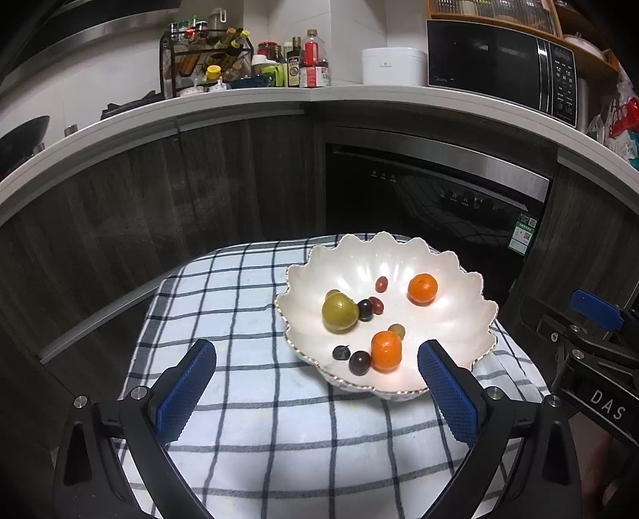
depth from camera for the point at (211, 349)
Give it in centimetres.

About 10.1 cm.

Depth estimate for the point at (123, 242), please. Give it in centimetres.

I'd say 40.7 cm.

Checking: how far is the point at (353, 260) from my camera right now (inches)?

The depth is 15.8 in.

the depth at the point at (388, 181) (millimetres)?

That's 568 mm.

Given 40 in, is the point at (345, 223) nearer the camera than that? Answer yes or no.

yes

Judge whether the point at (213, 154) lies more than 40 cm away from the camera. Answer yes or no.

yes

